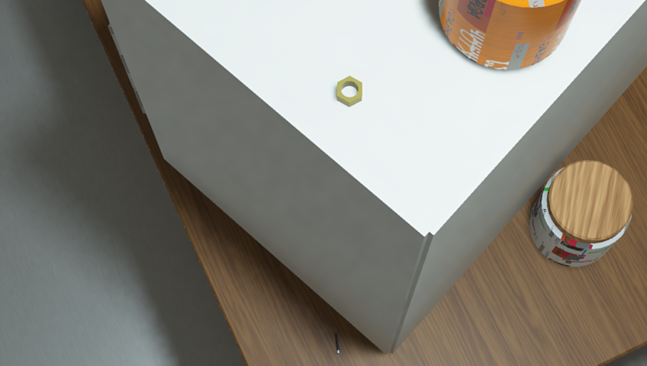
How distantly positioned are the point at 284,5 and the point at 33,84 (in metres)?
1.204

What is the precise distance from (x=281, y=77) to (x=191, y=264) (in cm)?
107.2

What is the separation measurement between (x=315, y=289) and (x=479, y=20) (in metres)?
0.495

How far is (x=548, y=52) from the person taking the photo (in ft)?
2.391

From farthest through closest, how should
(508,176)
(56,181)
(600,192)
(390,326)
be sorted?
(56,181), (600,192), (390,326), (508,176)

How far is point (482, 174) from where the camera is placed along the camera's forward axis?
718 millimetres

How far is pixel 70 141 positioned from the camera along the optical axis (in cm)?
184.0

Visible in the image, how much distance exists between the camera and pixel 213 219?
1161mm

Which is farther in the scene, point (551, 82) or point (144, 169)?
point (144, 169)

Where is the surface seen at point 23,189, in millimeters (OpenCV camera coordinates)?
(-474, 10, 1815)

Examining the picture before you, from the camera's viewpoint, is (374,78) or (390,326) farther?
(390,326)

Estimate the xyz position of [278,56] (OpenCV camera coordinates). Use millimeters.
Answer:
(-29, -82, 743)

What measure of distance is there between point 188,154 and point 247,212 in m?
0.077

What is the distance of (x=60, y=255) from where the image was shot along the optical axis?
1.782 m

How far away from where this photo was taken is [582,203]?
1.067 meters

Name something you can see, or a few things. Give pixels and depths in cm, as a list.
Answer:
- jar (581, 213): 106.4 cm

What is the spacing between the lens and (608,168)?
42.42 inches

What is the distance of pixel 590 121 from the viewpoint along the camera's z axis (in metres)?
1.114
